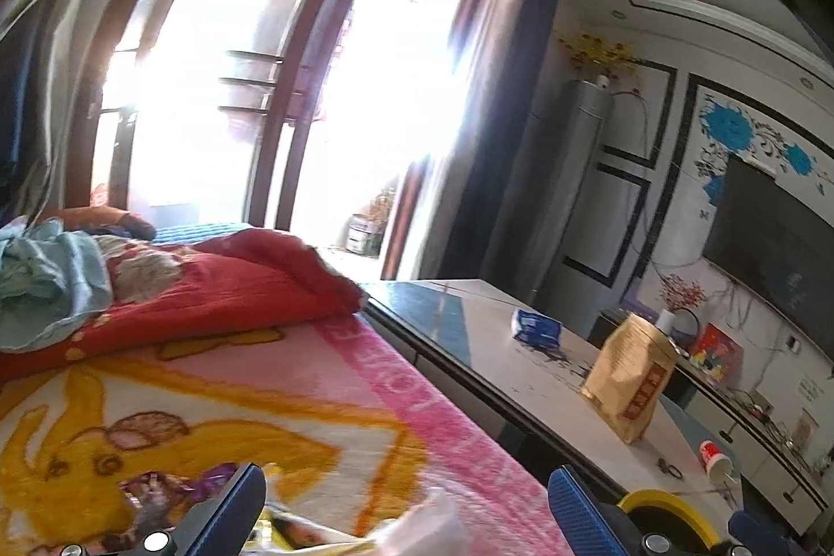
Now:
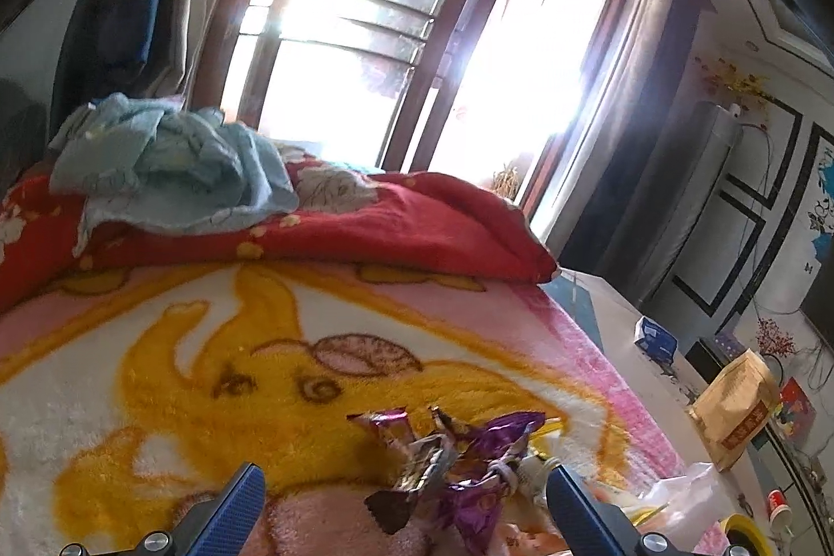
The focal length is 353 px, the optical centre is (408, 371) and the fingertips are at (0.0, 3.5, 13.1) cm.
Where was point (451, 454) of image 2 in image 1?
[160, 505]
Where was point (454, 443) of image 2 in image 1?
[169, 496]
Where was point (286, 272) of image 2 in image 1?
[101, 367]
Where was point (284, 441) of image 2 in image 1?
[83, 506]
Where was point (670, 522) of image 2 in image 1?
out of view
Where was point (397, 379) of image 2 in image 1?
[165, 446]
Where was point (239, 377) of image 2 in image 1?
[60, 463]
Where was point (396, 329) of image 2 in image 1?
[177, 400]
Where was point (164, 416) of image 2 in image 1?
[20, 498]
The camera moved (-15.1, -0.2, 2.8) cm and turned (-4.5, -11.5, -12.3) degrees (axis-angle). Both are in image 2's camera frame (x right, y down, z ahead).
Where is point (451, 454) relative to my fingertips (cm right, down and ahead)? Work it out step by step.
Match in image 1: (160, 505)
Lens distortion: too large to triangulate
Depth ≈ 17.0 cm
Right of the camera = (x - centre x) * depth / focal length = (451 - 408) * 17.0 / 353 = 2.1 cm
Down from the camera = (y - centre y) * depth / focal length = (454 - 371) * 17.0 / 353 = 4.0 cm
From the fingertips = (right, down, depth) - fingertips = (2.1, 4.0, 17.0) - (0.0, 3.5, 13.1) = (2.1, 0.5, 3.9) cm
Between the fingers? no
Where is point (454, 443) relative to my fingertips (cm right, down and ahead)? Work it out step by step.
Match in image 1: (169, 496)
Lens distortion: too large to triangulate
Depth ≈ 17.5 cm
Right of the camera = (x - centre x) * depth / focal length = (454 - 408) * 17.5 / 353 = 2.3 cm
Down from the camera = (y - centre y) * depth / focal length = (443 - 371) * 17.5 / 353 = 3.6 cm
From the fingertips = (right, down, depth) - fingertips = (2.3, 3.6, 17.5) - (0.0, 3.5, 13.1) = (2.3, 0.1, 4.4) cm
Between the fingers? no
